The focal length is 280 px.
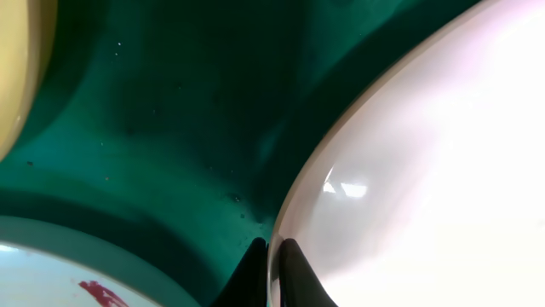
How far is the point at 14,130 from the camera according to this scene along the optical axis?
0.083 m

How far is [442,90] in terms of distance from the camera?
0.260 feet

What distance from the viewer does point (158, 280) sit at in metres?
0.115

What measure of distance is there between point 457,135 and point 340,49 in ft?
0.153

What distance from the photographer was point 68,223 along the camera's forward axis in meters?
0.108

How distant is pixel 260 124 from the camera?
86mm

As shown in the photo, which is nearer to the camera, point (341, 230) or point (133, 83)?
point (133, 83)

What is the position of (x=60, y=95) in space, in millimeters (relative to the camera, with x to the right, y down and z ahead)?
(-65, -18, 83)

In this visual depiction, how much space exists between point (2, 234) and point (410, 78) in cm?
14.7

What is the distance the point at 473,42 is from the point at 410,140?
0.031m

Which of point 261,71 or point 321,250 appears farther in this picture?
point 321,250

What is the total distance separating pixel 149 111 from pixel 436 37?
84mm

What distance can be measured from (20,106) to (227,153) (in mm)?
61

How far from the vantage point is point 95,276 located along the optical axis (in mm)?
115

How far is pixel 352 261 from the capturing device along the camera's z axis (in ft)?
0.357

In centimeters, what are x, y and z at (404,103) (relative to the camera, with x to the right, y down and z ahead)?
(3.8, -1.5, 8.0)

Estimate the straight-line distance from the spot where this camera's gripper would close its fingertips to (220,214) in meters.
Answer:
0.025

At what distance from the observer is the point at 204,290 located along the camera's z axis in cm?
12.7

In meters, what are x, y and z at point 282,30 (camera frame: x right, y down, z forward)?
(0.002, -0.032, 0.072)

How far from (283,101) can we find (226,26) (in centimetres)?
2.5

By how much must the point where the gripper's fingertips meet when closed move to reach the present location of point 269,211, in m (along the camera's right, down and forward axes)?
(-0.001, -0.012, 0.009)

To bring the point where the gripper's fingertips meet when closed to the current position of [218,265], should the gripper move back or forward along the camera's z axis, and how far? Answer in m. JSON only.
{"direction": "forward", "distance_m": 0.024}

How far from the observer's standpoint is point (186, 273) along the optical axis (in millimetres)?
122

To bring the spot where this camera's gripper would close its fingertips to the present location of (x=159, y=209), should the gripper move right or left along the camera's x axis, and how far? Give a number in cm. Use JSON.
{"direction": "left", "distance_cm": 4.2}
